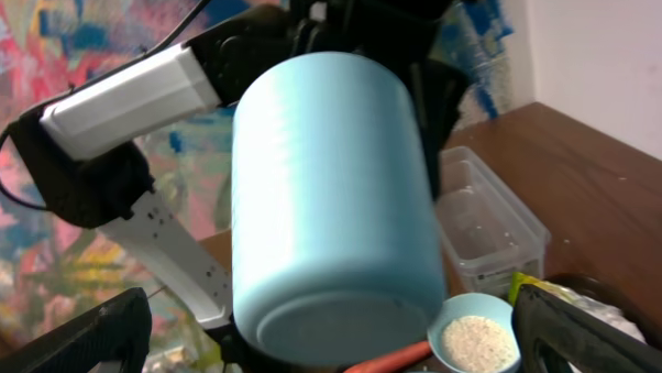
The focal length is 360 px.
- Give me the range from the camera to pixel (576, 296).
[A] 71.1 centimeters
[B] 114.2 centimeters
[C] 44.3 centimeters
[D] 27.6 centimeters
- [C]
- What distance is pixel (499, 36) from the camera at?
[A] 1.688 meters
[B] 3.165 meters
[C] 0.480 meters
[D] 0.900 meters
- [D]
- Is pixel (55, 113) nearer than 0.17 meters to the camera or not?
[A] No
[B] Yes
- [A]
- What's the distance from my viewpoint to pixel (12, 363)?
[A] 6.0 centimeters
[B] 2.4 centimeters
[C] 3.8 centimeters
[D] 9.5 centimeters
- [A]
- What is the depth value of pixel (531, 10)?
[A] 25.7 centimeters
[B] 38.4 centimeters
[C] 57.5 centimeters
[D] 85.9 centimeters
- [D]
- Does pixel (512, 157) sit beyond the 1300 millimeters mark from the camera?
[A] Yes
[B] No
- [B]
